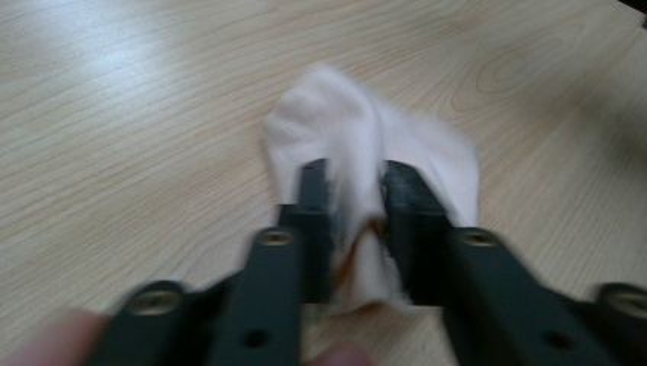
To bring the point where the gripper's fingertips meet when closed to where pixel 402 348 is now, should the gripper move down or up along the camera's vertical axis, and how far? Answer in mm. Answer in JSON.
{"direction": "down", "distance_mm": 48}

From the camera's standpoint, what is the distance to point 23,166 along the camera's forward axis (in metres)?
0.124

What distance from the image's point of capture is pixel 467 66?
220mm

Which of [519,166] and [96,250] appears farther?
[519,166]

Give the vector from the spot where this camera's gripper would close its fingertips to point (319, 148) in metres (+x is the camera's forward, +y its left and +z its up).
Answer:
(0.013, 0.011, 0.021)

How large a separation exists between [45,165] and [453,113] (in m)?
0.195

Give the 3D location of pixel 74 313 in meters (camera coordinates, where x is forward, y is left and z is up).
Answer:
(0.096, 0.073, -0.038)

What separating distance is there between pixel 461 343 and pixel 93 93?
0.568ft

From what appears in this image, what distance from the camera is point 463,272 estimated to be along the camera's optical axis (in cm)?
6.5

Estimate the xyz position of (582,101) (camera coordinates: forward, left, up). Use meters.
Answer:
(0.222, -0.175, 0.055)

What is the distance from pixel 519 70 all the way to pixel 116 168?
251 mm

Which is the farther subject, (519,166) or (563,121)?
(563,121)

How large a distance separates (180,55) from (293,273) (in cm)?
15.8

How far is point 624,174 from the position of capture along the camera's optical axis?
0.186 meters

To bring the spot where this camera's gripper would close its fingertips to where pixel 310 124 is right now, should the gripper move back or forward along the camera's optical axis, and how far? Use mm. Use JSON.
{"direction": "forward", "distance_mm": 20}

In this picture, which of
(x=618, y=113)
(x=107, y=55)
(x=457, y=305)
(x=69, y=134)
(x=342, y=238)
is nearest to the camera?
(x=457, y=305)

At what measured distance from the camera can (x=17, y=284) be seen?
102 mm

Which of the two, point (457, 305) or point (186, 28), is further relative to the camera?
point (186, 28)

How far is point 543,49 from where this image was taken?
0.837 ft

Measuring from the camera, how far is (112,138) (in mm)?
138

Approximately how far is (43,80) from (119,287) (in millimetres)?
110

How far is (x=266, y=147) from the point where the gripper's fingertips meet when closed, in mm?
55

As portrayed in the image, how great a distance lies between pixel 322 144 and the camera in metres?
0.126

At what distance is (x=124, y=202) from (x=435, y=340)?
123 mm

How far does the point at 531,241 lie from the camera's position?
0.147 metres

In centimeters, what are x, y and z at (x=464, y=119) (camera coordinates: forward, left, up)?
(18.7, -8.0, 3.6)

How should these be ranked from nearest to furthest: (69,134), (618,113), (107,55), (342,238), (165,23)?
(342,238)
(69,134)
(107,55)
(165,23)
(618,113)
